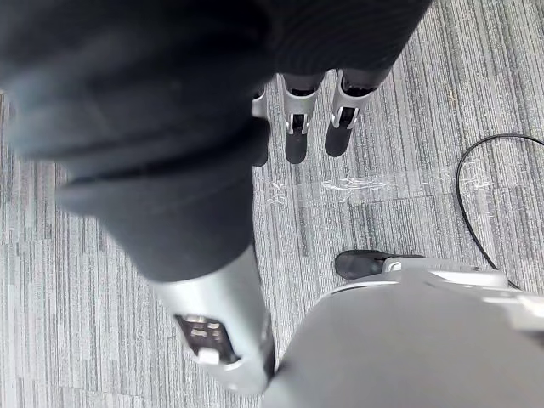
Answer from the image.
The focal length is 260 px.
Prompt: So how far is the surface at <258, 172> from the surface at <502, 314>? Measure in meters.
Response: Best guess: 0.592m.

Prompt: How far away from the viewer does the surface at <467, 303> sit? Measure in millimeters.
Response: The camera is 119mm from the surface at <467, 303>.

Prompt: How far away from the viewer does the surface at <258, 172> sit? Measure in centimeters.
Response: That's 66.9cm.

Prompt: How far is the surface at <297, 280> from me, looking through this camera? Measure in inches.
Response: It's 24.3in away.

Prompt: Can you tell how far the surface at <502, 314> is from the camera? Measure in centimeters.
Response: Its depth is about 10.9cm.

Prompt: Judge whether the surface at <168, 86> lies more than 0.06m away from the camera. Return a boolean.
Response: False

